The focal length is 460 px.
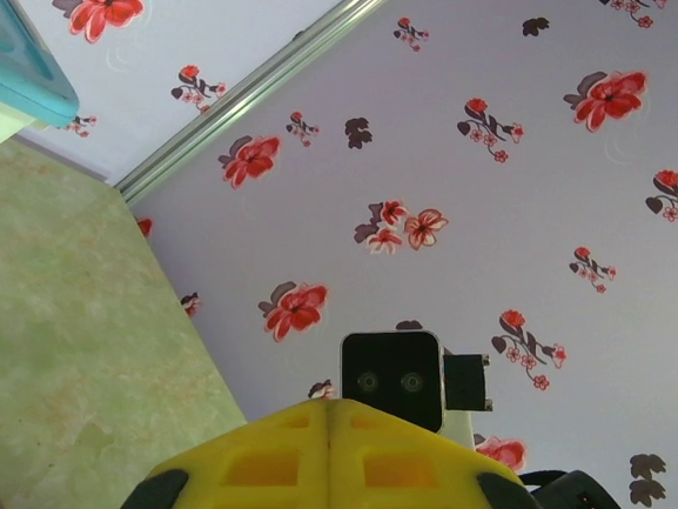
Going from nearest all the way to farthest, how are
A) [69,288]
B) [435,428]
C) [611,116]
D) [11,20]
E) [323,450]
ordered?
[323,450], [435,428], [11,20], [69,288], [611,116]

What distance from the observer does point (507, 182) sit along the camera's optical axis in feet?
2.343

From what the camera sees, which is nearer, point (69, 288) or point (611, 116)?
point (69, 288)

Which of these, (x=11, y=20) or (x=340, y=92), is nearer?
(x=11, y=20)

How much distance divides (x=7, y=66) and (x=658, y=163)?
0.774 m

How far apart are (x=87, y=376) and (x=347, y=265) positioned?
1.353ft

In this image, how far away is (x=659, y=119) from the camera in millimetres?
682

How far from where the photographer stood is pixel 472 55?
759mm

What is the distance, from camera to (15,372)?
36.7cm

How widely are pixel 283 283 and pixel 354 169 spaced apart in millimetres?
222

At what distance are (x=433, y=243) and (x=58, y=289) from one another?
1.669ft

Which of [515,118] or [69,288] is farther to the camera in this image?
[515,118]

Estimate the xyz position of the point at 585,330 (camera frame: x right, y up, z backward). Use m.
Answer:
(0.346, -0.107, -0.656)

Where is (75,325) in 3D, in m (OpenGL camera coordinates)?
(-0.273, -0.073, -0.468)

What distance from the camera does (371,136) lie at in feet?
2.531

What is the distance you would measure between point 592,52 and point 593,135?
0.137 meters

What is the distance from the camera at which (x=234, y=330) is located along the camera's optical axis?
75.9 cm

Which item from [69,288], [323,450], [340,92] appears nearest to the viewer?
[323,450]

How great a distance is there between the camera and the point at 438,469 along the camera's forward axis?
6.8 centimetres

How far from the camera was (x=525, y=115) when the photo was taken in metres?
0.725

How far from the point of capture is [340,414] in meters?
0.083

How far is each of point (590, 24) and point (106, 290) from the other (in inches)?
31.92

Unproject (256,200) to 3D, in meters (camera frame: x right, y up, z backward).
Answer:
(-0.143, 0.093, -0.794)
